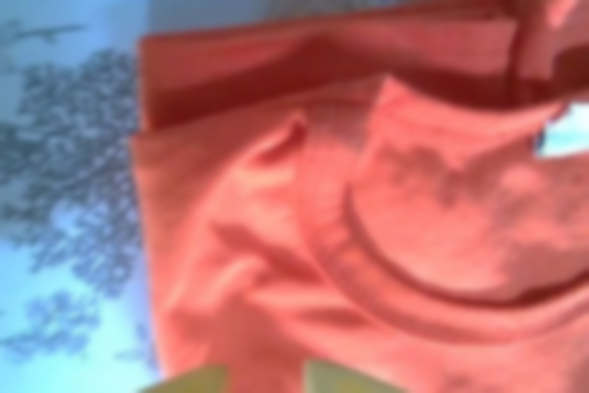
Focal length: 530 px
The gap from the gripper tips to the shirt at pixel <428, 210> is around 78 millimetres.
